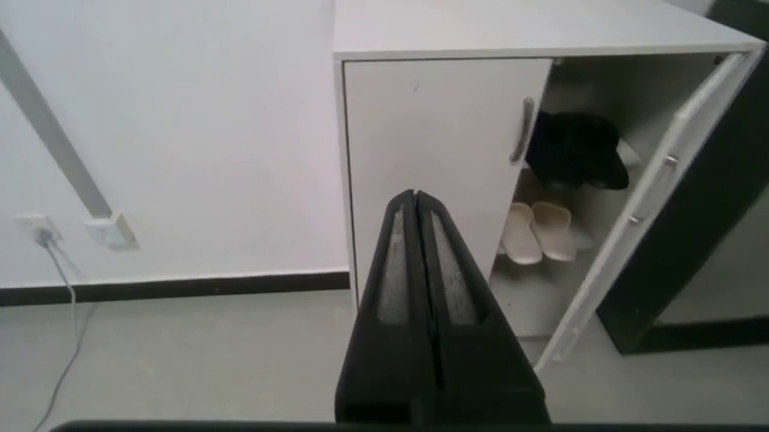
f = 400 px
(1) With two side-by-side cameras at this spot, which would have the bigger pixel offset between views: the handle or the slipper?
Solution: The handle
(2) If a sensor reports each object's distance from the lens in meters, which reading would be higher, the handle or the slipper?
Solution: The slipper
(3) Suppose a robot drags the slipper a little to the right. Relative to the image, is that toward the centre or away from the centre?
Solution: Away from the centre
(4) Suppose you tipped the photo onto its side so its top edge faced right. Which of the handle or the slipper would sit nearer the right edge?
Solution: The handle
